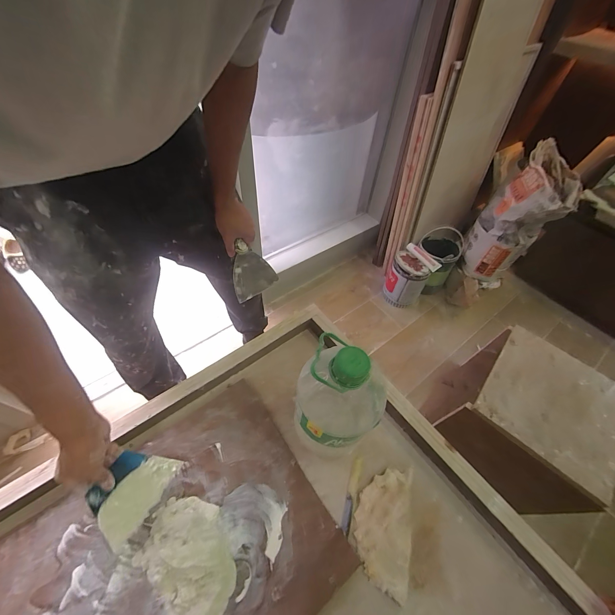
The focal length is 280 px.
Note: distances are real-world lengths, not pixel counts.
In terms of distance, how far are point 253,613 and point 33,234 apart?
66.8 cm

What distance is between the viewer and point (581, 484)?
23.03 inches

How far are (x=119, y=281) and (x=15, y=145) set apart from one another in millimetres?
355

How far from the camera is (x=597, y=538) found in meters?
0.78

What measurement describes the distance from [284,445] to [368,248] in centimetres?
99.1

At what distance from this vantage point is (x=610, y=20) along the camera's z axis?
30.64 inches

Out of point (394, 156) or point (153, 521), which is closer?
point (153, 521)

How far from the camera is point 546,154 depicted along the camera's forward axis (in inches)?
30.62

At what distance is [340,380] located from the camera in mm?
390

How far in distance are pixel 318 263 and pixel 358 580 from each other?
1.12 meters

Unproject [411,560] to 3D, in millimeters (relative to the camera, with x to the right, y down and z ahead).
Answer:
(174, 425, 470)

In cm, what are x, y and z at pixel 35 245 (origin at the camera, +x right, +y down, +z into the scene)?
(-43.0, -9.8, 44.3)

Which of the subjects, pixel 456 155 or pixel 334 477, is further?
pixel 456 155

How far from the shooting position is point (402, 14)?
2.434 feet

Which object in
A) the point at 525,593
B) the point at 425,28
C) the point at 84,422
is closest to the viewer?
the point at 84,422

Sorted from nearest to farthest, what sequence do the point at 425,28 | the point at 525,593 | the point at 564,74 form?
the point at 525,593, the point at 425,28, the point at 564,74

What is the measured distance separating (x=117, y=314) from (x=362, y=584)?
0.64m

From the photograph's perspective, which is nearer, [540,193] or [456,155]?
[540,193]

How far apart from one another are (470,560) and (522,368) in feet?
1.49

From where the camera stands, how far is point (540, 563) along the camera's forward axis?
0.45 meters

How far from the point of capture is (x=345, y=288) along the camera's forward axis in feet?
4.18

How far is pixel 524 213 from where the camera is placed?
2.657 feet

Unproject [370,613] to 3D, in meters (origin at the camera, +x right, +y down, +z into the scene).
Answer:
(0.099, 0.476, 0.436)
